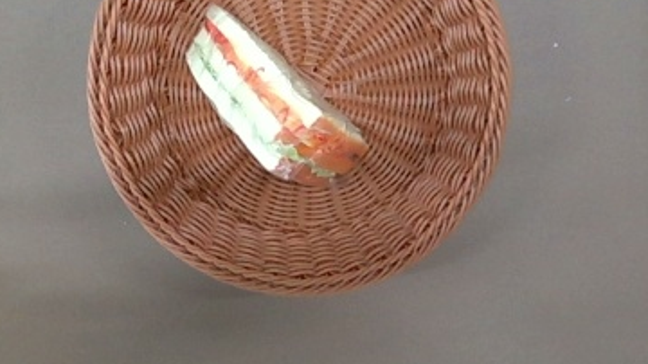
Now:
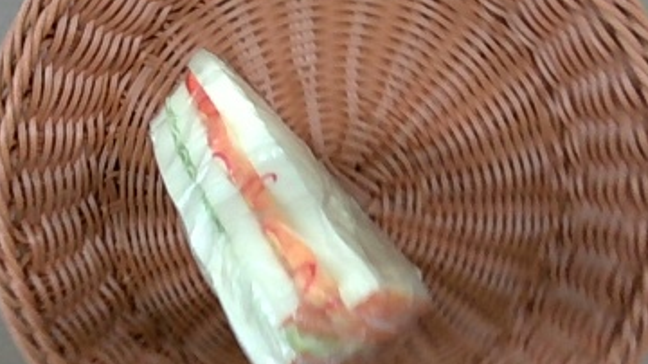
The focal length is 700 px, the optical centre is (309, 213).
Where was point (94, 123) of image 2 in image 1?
[150, 57]
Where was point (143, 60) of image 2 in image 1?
[177, 15]
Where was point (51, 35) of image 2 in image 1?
[125, 3]
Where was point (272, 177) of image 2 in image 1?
[262, 69]
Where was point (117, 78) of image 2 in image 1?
[162, 28]
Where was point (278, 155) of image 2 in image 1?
[264, 57]
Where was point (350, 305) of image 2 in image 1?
[307, 127]
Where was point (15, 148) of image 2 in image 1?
[109, 73]
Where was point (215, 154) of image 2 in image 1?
[228, 62]
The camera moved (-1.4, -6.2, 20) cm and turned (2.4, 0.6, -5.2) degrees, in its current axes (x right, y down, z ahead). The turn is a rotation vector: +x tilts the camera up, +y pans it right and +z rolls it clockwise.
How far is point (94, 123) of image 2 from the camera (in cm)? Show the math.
In image 1: (150, 57)
Lens distortion: small
Without the rotation = (150, 57) rotated by (-2.4, -0.6, 5.2) degrees = (157, 73)
Parallax in x = 157 - 94 = 63 px
Pixels from centre = 157 - 309 = -152 px
Depth = (focal length × move right - pixels from centre × move ahead) / parallax = (700 × (-1.4) - (-152) × 20) / 63 = (-980 - (-3040)) / 63 = 2060 / 63 = 32.7 cm
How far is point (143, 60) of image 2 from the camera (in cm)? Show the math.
In image 1: (177, 15)
Lens distortion: small
Without the rotation = (177, 15) rotated by (-2.4, -0.6, 5.2) degrees = (188, 35)
Parallax in x = 188 - 143 = 45 px
Pixels from centre = 188 - 309 = -121 px
Depth = (focal length × move right - pixels from centre × move ahead) / parallax = (700 × (-1.4) - (-121) × 20) / 45 = (-980 - (-2420)) / 45 = 1440 / 45 = 32.0 cm
